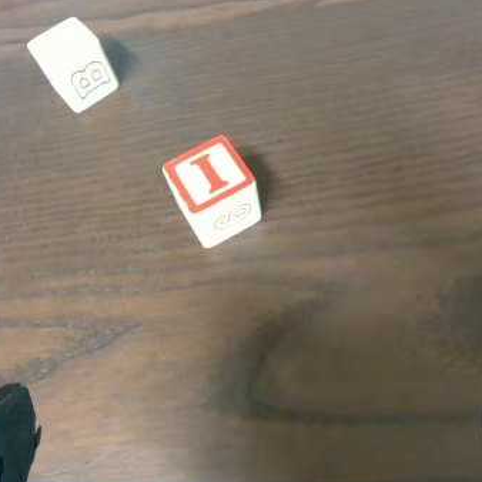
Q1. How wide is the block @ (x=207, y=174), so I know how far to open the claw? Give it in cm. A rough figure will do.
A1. I'd say 3 cm.

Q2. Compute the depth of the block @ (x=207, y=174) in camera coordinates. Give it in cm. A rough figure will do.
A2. That's 19 cm.

